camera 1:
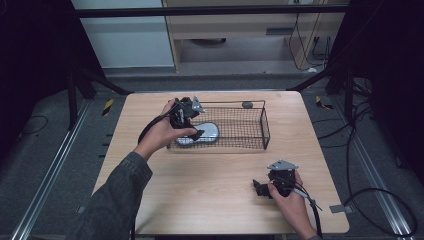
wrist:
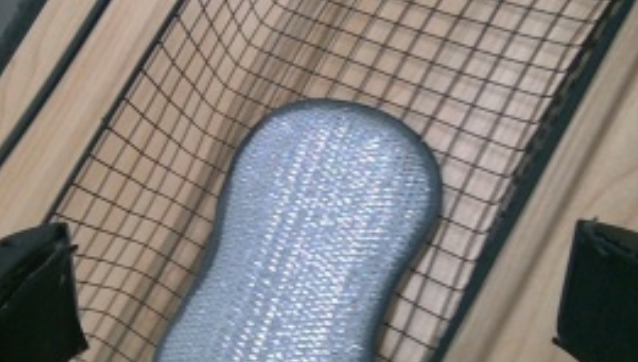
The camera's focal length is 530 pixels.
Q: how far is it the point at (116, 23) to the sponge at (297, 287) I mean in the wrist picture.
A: 20.5 cm
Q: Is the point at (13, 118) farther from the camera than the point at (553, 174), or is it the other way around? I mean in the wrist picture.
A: the point at (13, 118)
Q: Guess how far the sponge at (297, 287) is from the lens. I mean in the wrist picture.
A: 22.0 cm
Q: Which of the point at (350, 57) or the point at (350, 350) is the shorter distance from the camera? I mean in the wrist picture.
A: the point at (350, 350)
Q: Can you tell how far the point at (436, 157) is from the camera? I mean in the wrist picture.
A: 24.6 cm
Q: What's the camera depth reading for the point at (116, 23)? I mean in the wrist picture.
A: 31.6 cm
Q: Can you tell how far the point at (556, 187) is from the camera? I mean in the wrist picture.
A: 23.1 cm
